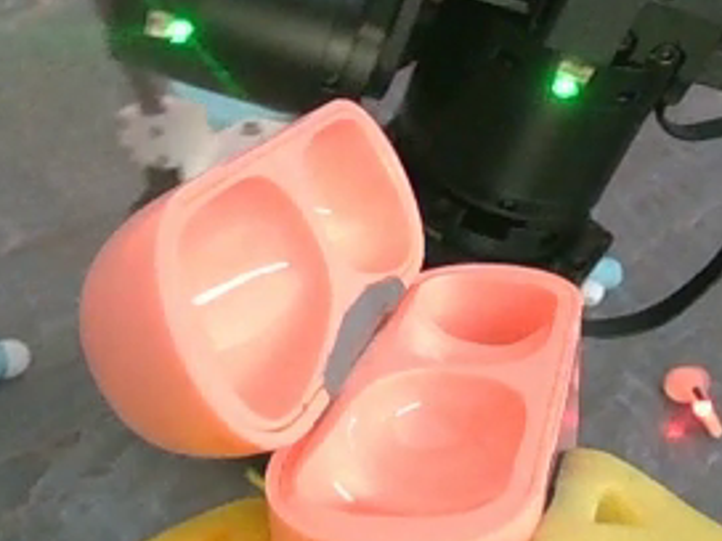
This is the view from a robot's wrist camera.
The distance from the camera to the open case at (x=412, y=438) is 3.6 inches.
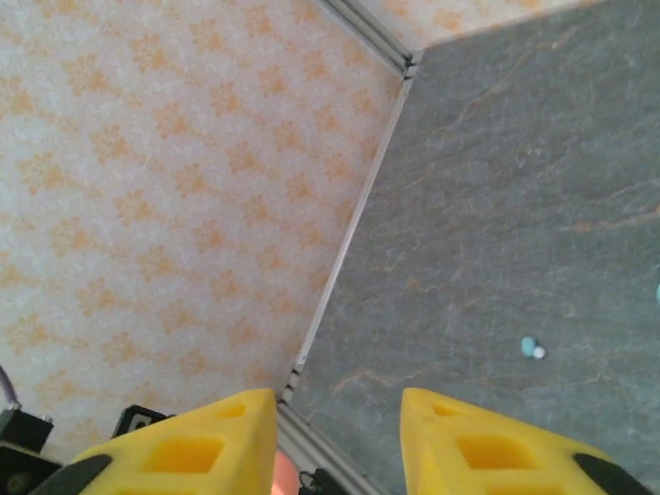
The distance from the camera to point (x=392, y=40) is 32.6 inches.
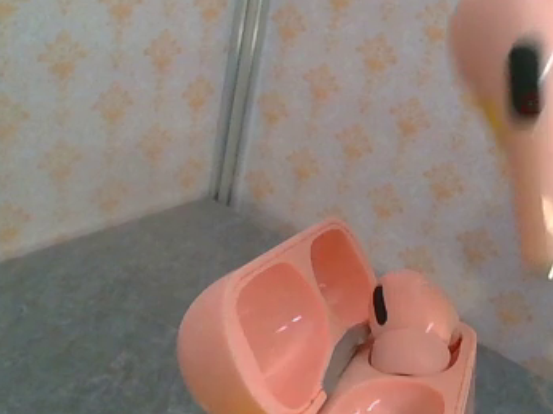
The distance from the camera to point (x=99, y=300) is 28.0 inches.
